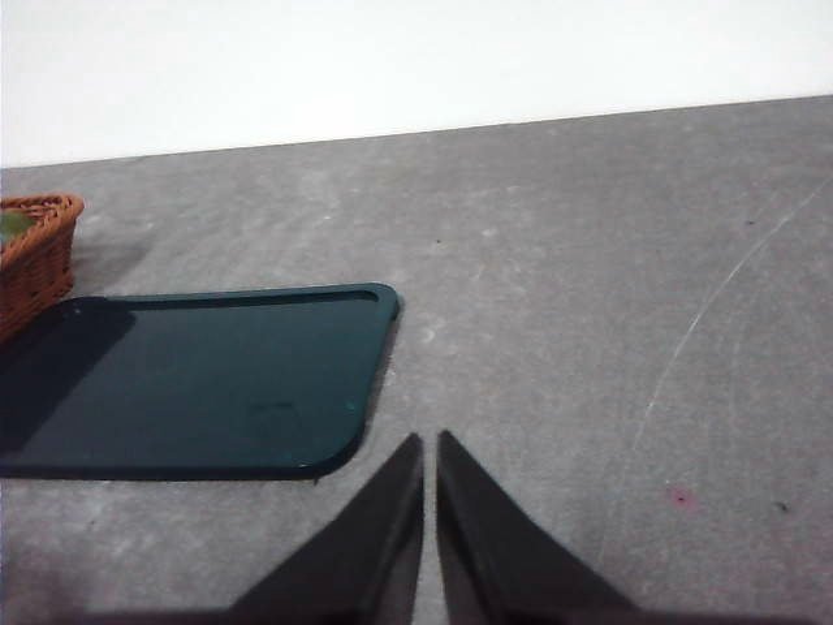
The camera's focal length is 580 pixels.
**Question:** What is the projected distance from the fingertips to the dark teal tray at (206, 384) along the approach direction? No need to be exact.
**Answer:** Around 20 cm to go.

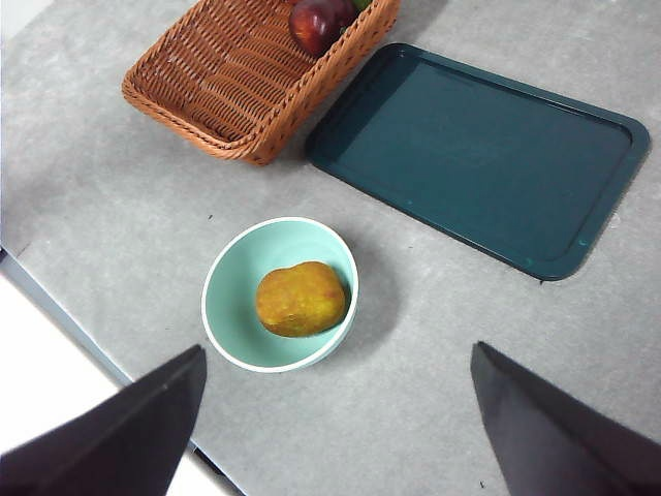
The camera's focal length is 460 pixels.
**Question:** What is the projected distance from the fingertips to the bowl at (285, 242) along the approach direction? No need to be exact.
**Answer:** Around 26 cm to go.

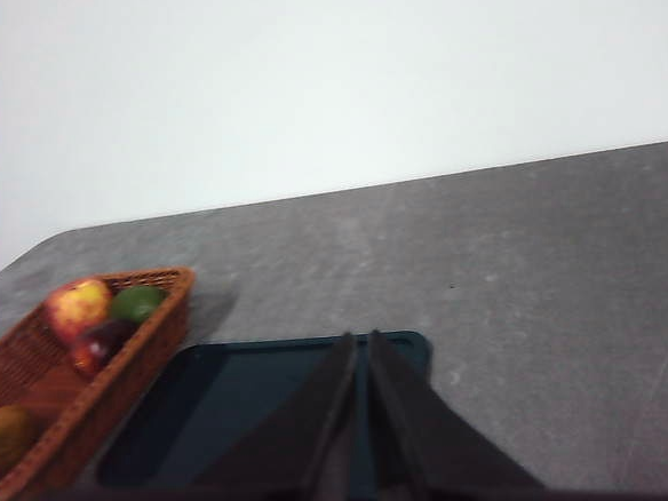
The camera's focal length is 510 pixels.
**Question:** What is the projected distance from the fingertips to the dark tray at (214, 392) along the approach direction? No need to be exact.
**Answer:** Around 28 cm to go.

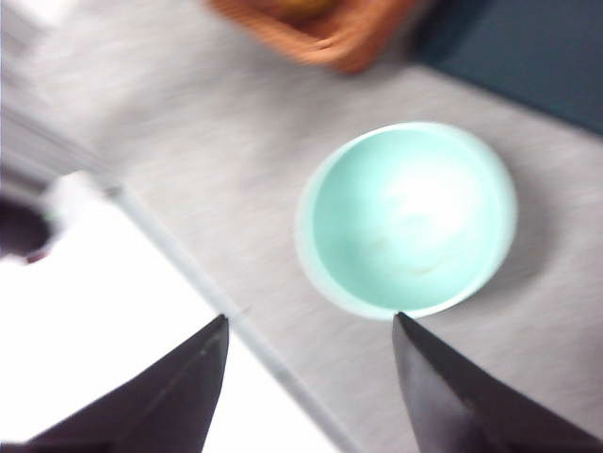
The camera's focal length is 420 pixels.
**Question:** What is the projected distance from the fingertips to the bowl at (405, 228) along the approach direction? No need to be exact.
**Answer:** Around 17 cm to go.

